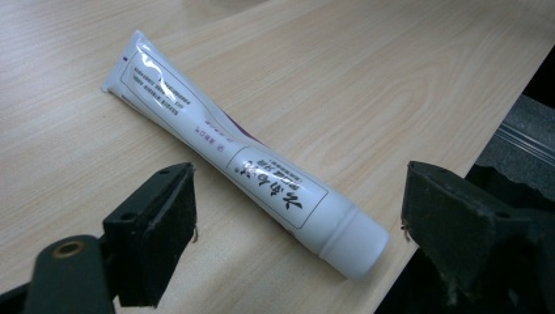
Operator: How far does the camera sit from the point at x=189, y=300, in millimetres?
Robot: 121 mm.
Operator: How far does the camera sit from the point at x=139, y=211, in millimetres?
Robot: 67 mm.
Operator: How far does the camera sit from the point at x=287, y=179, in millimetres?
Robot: 127 mm.
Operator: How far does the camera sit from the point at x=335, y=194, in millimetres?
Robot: 127 mm.
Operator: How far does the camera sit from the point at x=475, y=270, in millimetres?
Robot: 65 mm.
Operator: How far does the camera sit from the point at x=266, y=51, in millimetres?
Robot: 233 mm.
